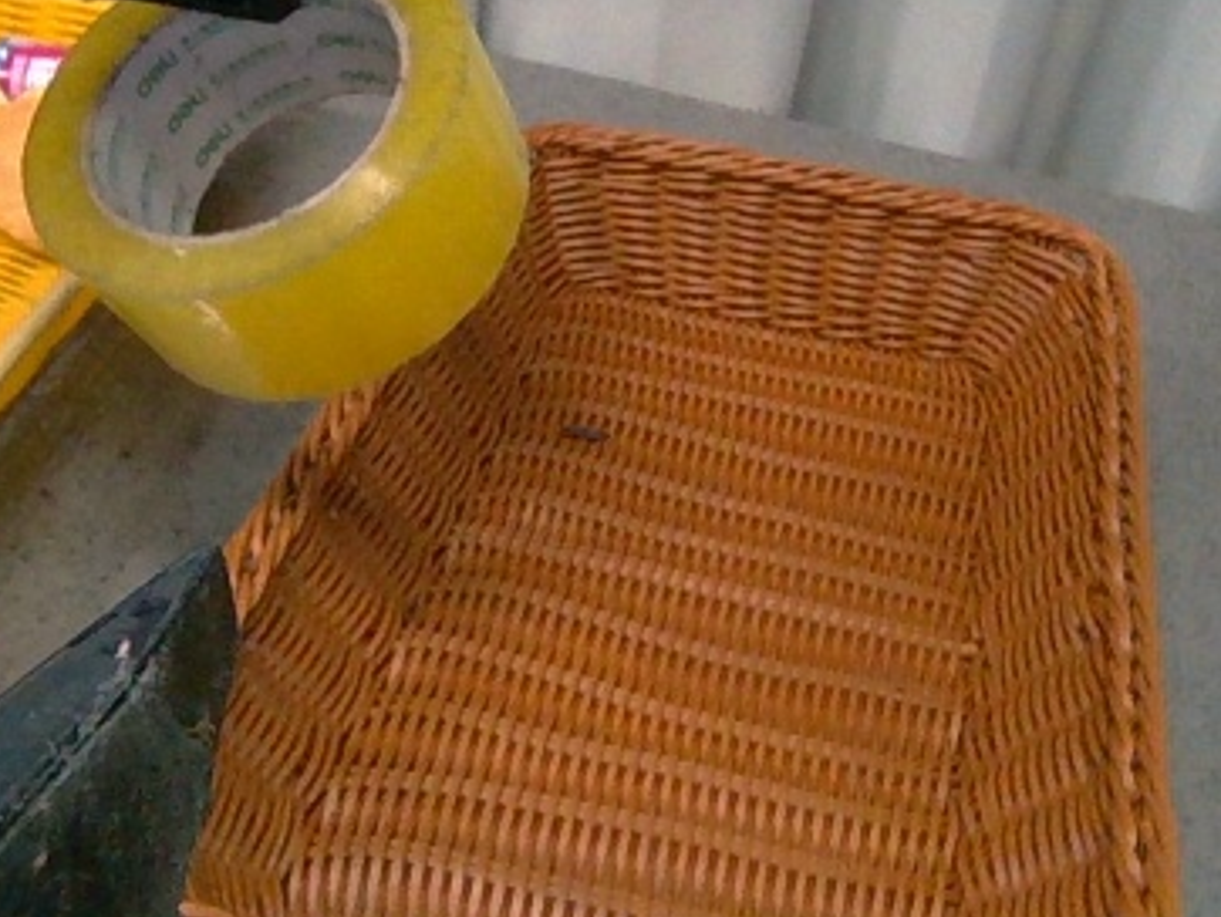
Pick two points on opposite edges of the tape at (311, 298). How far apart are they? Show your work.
Real span ~ 10.0 cm
Opposite edges: (82, 275), (490, 66)
Apparent span = sqrt((490 - 82)**2 + (275 - 66)**2) = 458 px
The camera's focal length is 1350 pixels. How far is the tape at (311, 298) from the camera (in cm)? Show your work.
Distance from the camera = focal length * real span / apparent span = 1350 * 10.0 / 458 = 29.5 cm
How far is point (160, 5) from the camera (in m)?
0.33
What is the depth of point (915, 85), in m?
0.67
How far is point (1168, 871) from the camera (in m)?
0.30
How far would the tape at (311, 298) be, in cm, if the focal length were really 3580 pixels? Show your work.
Distance from the camera = focal length * real span / apparent span = 3580 * 10.0 / 458 = 78.2 cm
